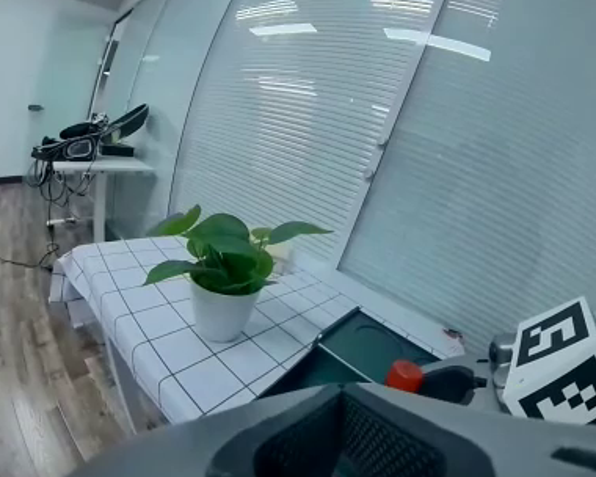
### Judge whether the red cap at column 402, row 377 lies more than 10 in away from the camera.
nope

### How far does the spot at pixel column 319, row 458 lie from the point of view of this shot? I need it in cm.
6.8 cm

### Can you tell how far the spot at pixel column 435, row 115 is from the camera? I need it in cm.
60.4 cm

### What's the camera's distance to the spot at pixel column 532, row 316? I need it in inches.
18.2 in

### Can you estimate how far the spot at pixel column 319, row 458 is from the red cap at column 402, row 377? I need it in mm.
131 mm

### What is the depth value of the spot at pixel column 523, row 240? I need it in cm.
48.4 cm

